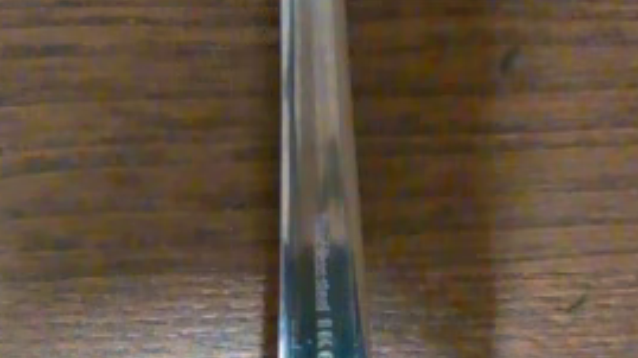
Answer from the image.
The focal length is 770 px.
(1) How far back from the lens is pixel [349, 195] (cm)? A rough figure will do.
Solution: 11
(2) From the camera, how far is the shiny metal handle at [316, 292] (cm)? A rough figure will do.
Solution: 10
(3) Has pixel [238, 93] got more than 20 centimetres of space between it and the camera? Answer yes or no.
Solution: no
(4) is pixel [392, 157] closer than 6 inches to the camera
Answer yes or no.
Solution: yes
